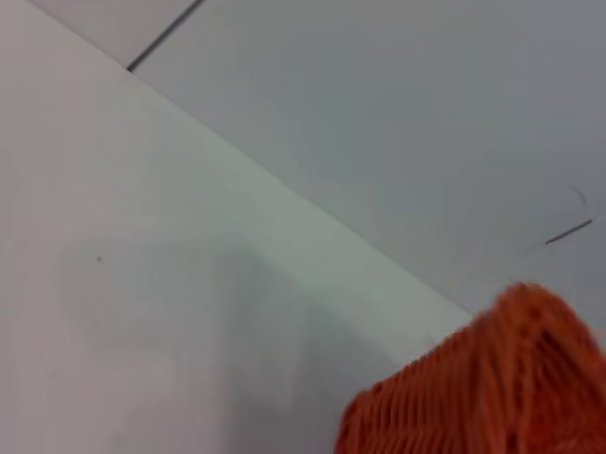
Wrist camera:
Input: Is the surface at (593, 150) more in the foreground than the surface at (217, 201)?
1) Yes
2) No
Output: 2
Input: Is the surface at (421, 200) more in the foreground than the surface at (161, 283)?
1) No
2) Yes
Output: 1
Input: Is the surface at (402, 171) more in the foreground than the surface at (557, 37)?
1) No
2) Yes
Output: 1
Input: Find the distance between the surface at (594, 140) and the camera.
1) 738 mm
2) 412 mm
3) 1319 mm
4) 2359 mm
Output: 2
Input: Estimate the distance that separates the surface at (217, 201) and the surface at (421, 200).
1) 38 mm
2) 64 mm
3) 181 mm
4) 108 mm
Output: 3
